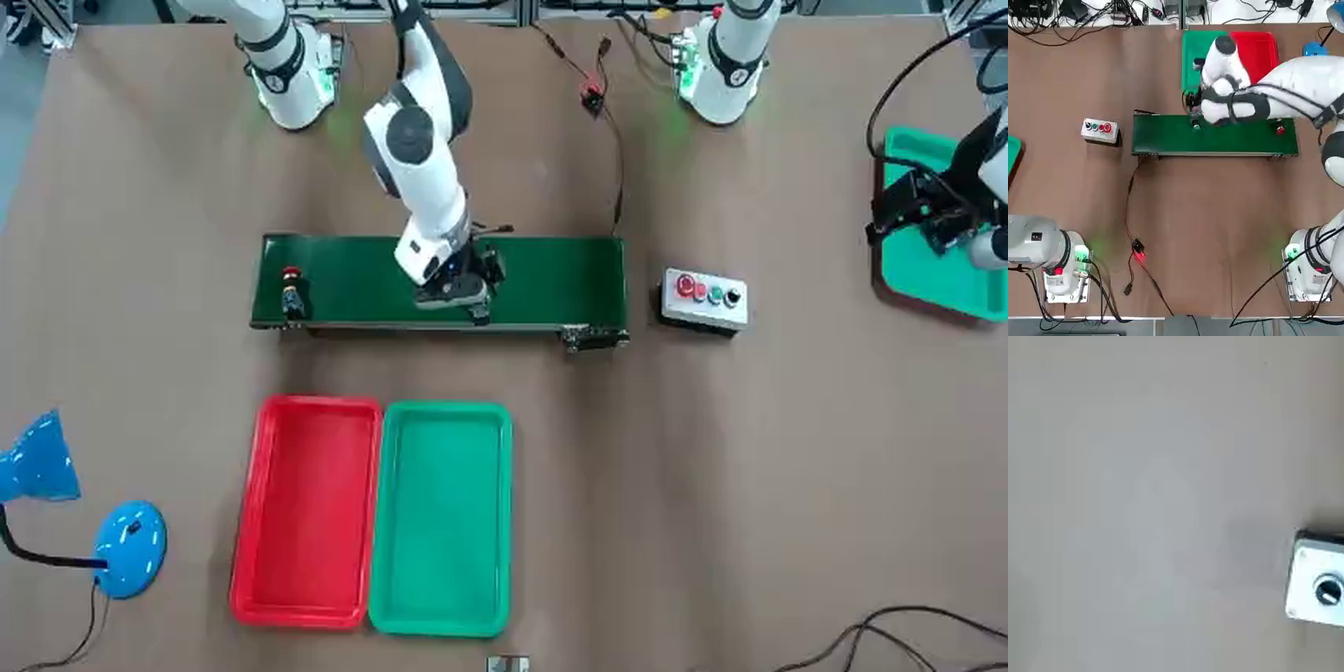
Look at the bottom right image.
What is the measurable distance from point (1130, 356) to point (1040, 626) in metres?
0.30

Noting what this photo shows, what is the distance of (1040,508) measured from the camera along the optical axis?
64.0 centimetres

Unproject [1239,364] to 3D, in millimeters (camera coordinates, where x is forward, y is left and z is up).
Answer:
(572, -63, 137)

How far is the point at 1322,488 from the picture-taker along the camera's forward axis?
58.2 centimetres

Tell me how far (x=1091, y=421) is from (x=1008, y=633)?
0.830ft

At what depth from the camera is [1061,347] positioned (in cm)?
60.1

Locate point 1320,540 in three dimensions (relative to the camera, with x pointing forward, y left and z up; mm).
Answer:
(584, -148, -37)

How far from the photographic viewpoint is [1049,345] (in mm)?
603

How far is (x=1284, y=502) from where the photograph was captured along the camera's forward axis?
0.59 metres

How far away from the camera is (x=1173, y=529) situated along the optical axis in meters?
0.62

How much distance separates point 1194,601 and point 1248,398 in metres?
0.22

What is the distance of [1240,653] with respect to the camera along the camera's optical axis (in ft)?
2.08

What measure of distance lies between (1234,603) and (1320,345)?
11.02 inches

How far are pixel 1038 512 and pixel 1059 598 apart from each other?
0.10 meters

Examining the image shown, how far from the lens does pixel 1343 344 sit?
0.55 m

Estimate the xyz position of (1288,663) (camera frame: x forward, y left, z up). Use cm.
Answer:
(62.6, -12.4, -17.5)

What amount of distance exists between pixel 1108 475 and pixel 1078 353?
123mm

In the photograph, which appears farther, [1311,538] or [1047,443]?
[1047,443]

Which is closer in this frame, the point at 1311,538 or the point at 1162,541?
the point at 1311,538

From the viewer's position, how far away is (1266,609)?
2.028ft
